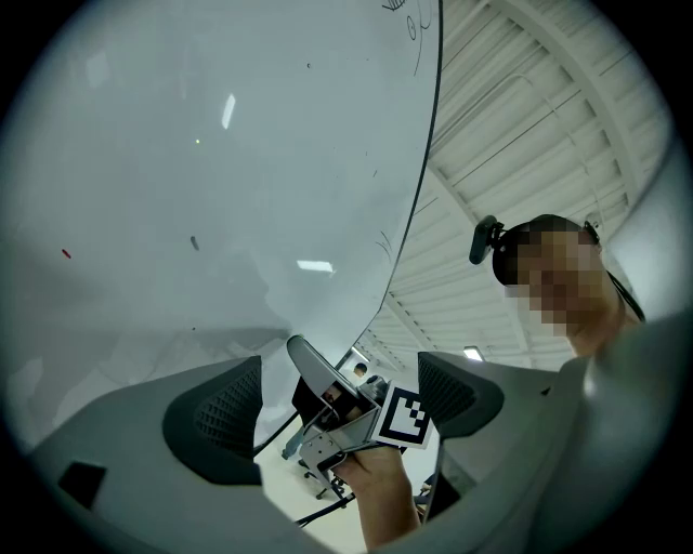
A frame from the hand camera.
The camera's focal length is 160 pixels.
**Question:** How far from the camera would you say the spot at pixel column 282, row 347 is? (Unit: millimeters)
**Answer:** 215 millimeters

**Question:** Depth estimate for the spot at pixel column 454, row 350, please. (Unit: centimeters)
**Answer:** 251.8 centimeters

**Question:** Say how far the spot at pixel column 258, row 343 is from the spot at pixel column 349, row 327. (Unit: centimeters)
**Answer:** 36.6 centimeters

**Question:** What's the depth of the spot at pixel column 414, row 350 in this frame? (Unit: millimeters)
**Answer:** 3391 millimeters

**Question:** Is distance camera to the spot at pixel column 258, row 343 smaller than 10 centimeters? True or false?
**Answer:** false

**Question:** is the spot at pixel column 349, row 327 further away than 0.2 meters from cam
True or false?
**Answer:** true

